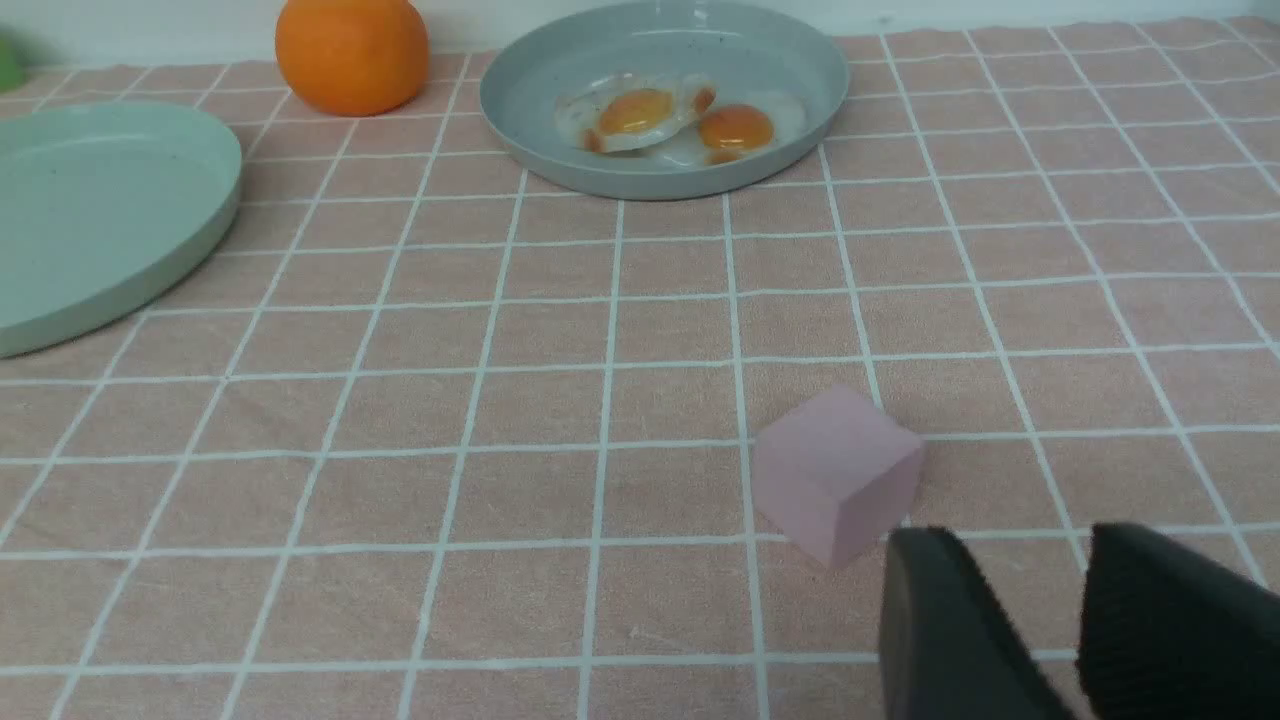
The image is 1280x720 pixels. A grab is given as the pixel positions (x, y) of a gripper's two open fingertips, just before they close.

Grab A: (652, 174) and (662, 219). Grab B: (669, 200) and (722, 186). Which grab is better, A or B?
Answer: A

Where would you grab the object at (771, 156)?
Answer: [[639, 169], [654, 225]]

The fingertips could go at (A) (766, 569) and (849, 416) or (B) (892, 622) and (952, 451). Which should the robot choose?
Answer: A

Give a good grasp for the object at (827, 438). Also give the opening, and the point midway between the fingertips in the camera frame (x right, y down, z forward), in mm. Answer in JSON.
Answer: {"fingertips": [[735, 569], [916, 430]], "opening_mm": 80, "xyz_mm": [52, 36, 277]}

